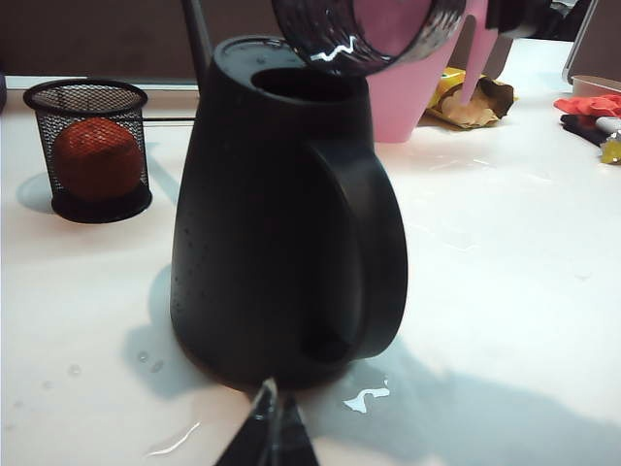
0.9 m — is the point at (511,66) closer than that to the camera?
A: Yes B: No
B: No
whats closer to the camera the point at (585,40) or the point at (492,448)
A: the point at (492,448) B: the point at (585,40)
A: the point at (492,448)
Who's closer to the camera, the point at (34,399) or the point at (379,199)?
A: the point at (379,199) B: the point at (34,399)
A: the point at (379,199)
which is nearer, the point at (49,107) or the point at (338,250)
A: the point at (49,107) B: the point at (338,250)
B: the point at (338,250)
